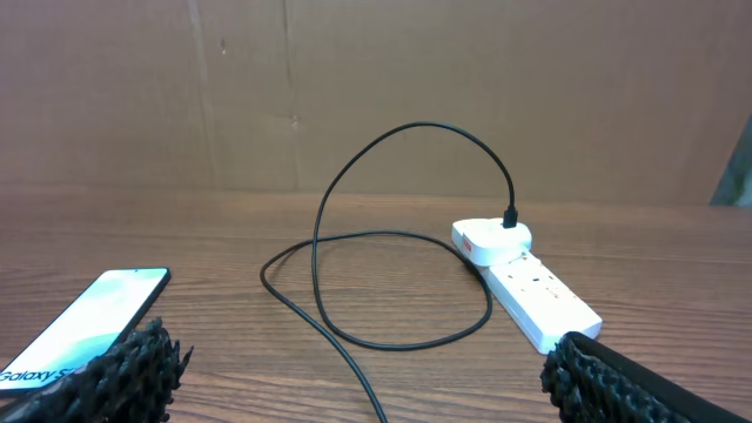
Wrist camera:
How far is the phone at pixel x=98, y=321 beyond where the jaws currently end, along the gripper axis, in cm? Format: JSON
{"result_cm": 20}

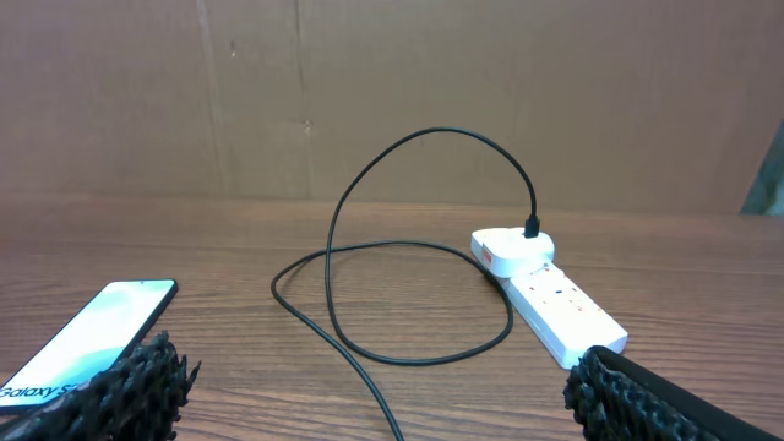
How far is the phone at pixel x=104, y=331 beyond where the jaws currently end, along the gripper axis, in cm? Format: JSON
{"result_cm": 21}

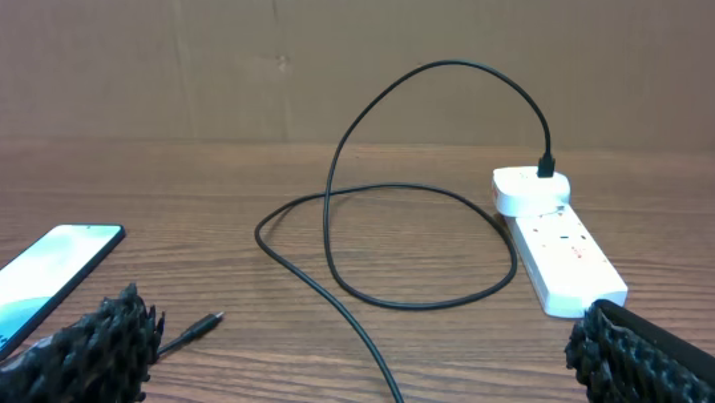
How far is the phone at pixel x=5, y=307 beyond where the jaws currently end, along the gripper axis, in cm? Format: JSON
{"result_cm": 18}

